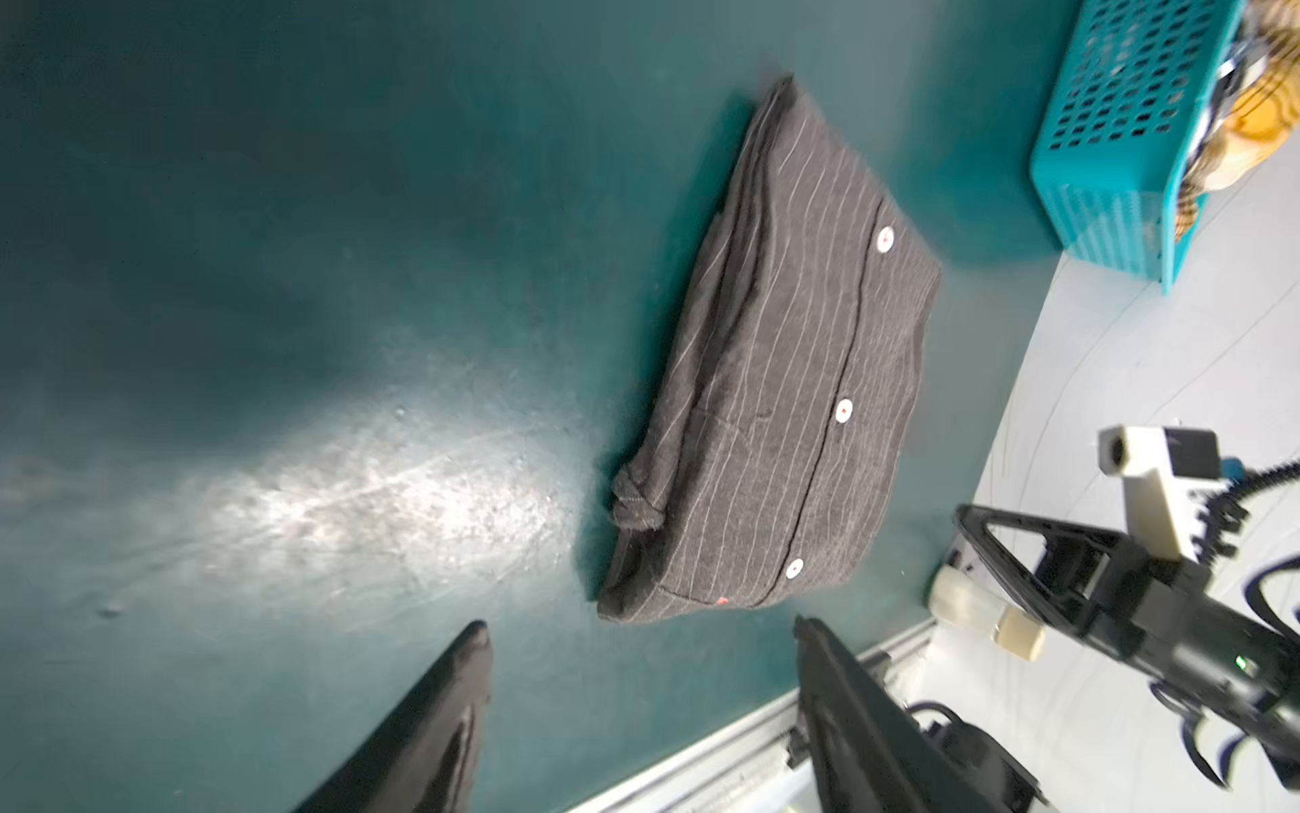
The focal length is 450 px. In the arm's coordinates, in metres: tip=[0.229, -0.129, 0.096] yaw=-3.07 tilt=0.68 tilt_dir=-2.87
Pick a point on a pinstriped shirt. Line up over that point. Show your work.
Pinstriped shirt: pixel (755, 484)
Where the gripper would land: (481, 483)
Error right in the picture ≈ 0.112 m
Error up in the picture ≈ -0.025 m
Picture right, in the arm's axes = (cos(yaw), sin(yaw)) = (cos(-3.07), sin(-3.07)) = (-0.997, -0.072)
Picture up, in the arm's axes = (-sin(yaw), cos(yaw)) = (0.072, -0.997)
Move = error right × picture right + error up × picture up = 0.112 × (-0.997, -0.072) + (-0.025) × (0.072, -0.997) = (-0.113, 0.017) m
Target = tip + move = (0.229, -0.129) + (-0.113, 0.017) = (0.116, -0.112) m
Distance to move = √((-0.113)² + 0.017²) = 0.114 m
Already lined up (within 0.02 m)? 0.114 ≥ 0.02, so no
